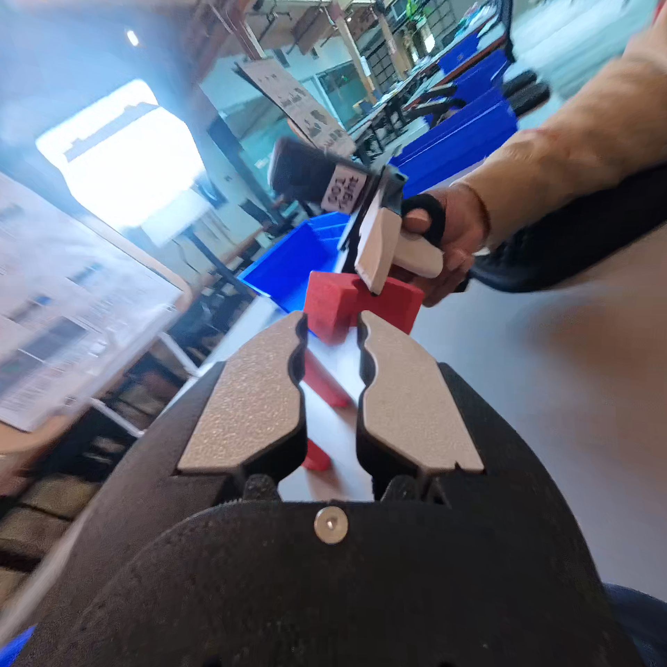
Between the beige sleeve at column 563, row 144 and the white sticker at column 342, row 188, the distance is 191 millimetres.
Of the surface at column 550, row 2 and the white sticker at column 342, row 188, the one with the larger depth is the surface at column 550, row 2.
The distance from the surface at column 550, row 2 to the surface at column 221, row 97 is 5453 millimetres.
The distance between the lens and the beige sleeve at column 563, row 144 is 238 millimetres.
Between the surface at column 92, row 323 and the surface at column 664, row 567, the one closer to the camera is the surface at column 664, row 567.
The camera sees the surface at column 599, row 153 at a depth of 237 millimetres.
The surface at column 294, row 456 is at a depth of 73 millimetres.
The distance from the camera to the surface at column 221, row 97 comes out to 4988 millimetres.
